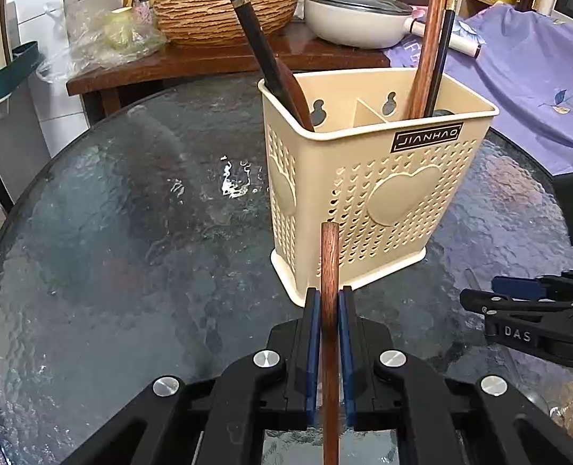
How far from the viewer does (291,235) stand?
0.682ft

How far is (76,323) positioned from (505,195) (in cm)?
49.7

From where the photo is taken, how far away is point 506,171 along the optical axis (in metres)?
0.388

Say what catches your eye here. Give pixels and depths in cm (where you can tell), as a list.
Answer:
- round glass table [130,237]
- dark wooden utensil [247,25]: 13.4 cm
- brown wooden chopstick [330,269]: 12.3 cm
- wooden basin [226,9]
- cream perforated utensil holder [375,174]: 16.5 cm
- white pan [359,14]: 60.4 cm

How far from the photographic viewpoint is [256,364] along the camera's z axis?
0.082m

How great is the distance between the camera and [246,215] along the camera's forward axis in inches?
12.67

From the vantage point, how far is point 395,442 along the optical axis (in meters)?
0.180

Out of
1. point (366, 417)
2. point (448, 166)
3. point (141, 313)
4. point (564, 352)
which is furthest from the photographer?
point (141, 313)

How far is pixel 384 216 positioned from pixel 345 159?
0.224ft

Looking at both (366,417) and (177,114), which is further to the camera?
(177,114)

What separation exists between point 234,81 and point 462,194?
1.422 feet

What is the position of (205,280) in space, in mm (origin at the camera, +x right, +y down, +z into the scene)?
(-70, 41, 270)

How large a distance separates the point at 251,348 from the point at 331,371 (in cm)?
12.2

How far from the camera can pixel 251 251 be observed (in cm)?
29.2

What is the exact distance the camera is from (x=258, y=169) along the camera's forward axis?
372 millimetres

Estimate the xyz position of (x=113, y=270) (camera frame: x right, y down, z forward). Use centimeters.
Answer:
(-16.2, 3.7, 27.2)

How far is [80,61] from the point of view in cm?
59.4

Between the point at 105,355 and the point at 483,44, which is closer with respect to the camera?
the point at 105,355
